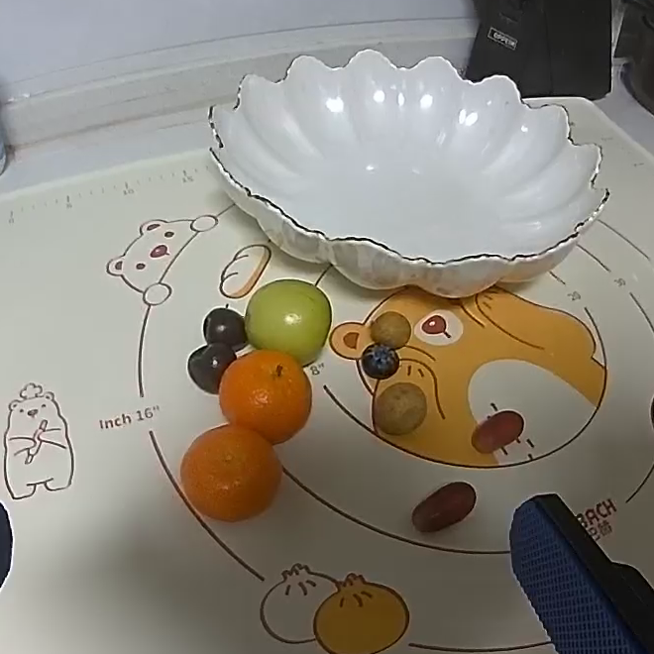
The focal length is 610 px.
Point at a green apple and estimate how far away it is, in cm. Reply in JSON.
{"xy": [288, 316], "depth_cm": 32.1}
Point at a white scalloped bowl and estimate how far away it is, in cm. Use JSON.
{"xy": [406, 168], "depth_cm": 47.8}
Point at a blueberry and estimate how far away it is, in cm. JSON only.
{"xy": [380, 359], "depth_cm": 33.4}
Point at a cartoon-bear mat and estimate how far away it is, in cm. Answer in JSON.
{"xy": [109, 624], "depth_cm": 24.8}
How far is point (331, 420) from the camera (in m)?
0.32
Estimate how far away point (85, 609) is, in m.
0.25
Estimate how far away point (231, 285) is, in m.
0.40
